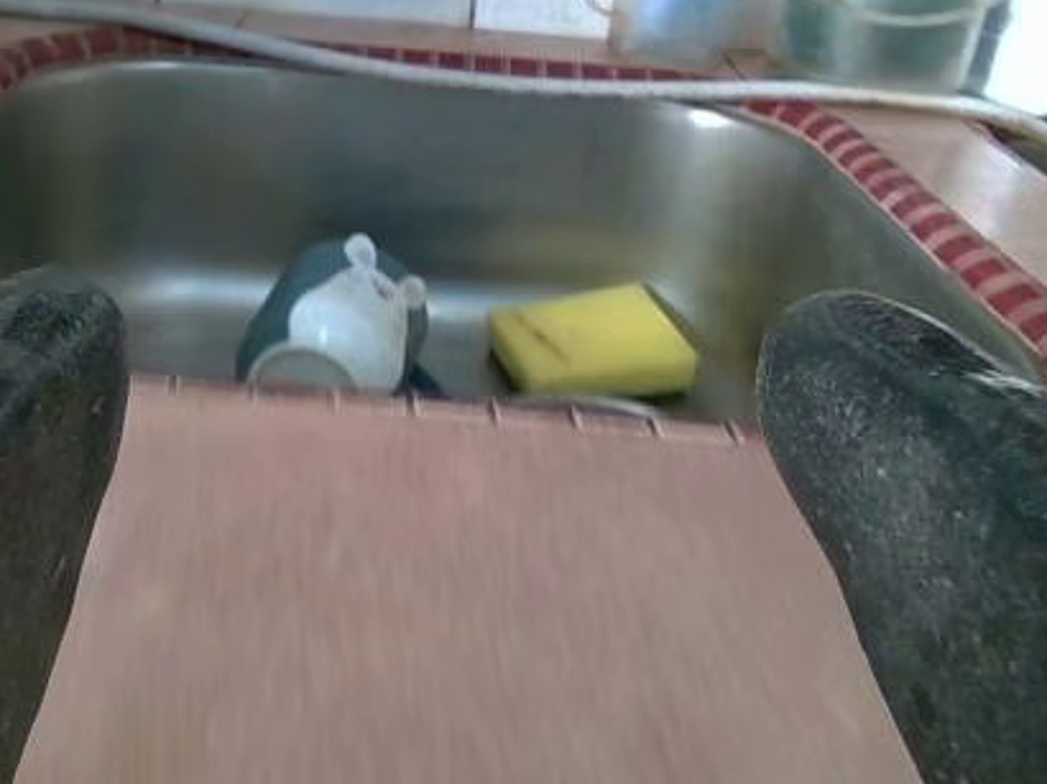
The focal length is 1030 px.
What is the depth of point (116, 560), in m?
0.20
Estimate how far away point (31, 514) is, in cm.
7.7
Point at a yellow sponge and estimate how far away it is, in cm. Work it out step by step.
Position in the image: (609, 340)
Edge pixels: (491, 339), (685, 339)
Apparent size = 685 - 491 = 194 px
True size ~ 10.3 cm
Distance = focal length * true size / apparent size = 1030 * 10.3 / 194 = 54.7 cm
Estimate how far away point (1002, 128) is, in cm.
52.4
